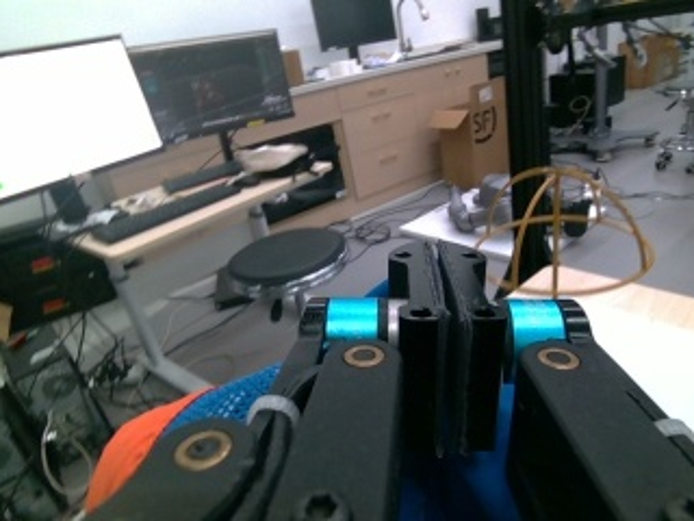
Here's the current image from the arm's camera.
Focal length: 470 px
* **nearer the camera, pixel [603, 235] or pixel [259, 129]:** Pixel [603, 235].
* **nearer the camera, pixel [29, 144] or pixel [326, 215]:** Pixel [29, 144].
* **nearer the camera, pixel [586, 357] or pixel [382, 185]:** Pixel [586, 357].
